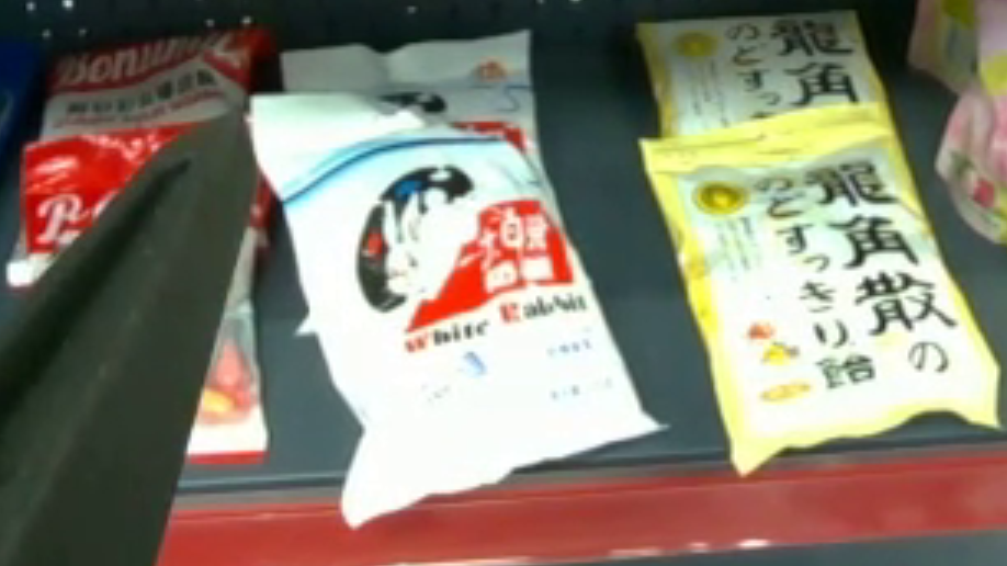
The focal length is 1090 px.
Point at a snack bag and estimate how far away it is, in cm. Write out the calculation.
Position in the image: (844, 340)
Opposite edges: (698, 320), (935, 249)
Span in pixels = √((935 - 698)² + (320 - 249)²) = 247 px
Physical span ≈ 11.6 cm
Distance from the camera = focal length · physical span / span in pixels = 1090 · 11.6 / 247 = 51.2 cm
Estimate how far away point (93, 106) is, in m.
0.564
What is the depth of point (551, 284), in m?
0.460
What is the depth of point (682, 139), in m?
0.549
